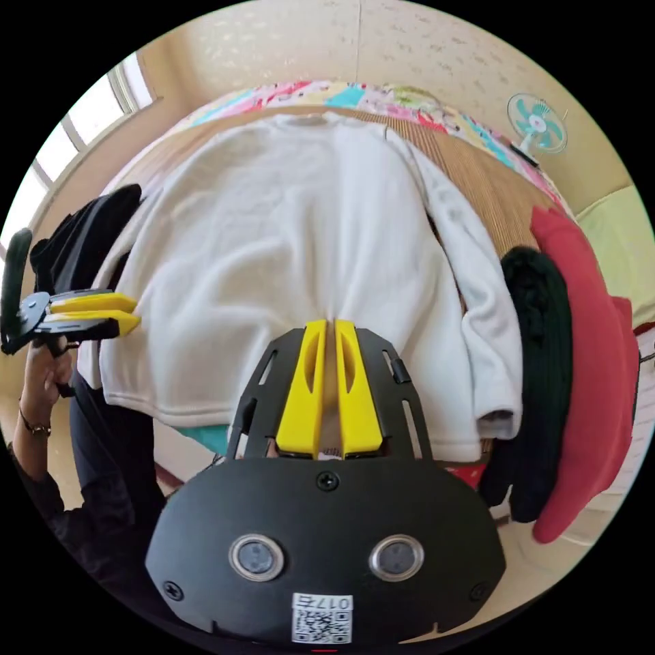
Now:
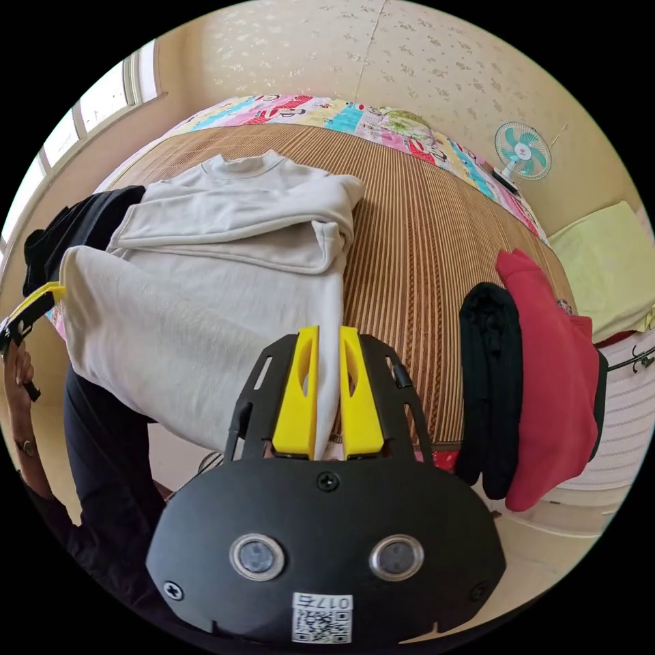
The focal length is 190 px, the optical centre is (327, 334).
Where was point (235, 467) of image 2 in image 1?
on the gripper
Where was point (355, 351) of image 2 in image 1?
moved
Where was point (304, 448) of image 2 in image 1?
on the gripper
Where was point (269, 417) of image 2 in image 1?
on the gripper
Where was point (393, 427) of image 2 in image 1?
on the gripper
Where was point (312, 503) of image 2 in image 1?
on the gripper
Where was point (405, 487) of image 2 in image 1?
on the gripper
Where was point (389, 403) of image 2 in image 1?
on the gripper
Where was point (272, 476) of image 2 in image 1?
on the gripper
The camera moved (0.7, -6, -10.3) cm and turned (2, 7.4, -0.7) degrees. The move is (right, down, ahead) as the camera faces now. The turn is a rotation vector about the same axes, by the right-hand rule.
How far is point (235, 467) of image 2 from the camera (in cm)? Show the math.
In image 1: it moves with the camera, so can't triangulate
Estimated depth ≈ 4.5 cm
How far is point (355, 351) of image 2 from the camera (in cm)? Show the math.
In image 1: it moved, so can't triangulate
Estimated depth ≈ 9.9 cm
